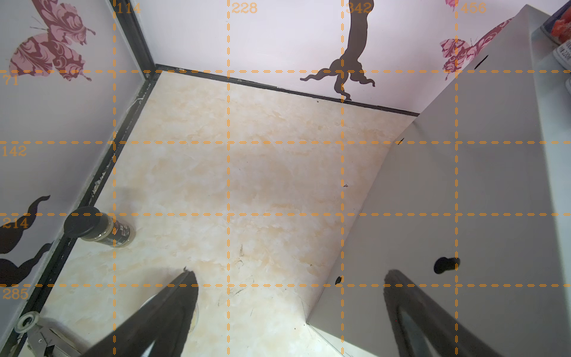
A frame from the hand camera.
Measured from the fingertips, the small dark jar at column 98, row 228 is 33.3 cm away.
